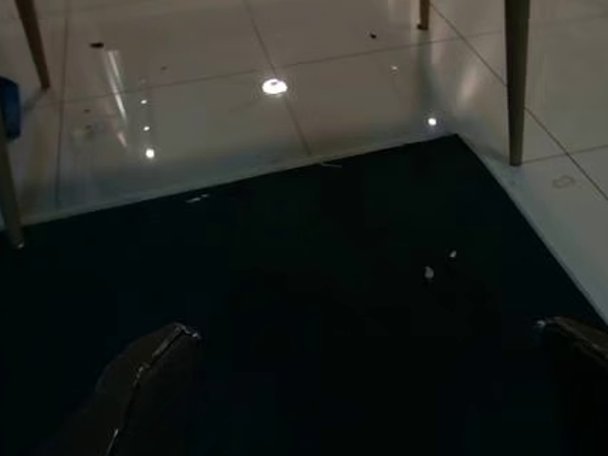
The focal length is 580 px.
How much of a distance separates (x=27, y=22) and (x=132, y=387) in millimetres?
1538

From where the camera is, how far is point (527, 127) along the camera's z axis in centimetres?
133.2

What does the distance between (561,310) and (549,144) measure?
472 millimetres

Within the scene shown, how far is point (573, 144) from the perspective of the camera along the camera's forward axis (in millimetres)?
1281

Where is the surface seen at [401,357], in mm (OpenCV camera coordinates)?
(157, 208, 914)

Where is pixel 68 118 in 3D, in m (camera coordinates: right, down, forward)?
(-0.565, -0.261, 1.441)

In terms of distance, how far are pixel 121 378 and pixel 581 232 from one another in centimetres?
115.3

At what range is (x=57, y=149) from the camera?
4.444ft

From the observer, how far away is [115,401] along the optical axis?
7.8cm

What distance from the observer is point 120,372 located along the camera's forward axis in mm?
85

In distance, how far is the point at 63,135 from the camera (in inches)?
54.88

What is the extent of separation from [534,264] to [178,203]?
0.70 metres

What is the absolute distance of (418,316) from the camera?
96.8 cm

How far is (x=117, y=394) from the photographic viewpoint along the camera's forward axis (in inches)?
3.13

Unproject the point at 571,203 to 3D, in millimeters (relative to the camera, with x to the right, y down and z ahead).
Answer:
(538, -48, 1146)

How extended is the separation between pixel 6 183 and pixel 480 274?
2.831 feet

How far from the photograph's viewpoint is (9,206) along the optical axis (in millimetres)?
1084

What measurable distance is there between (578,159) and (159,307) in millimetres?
921
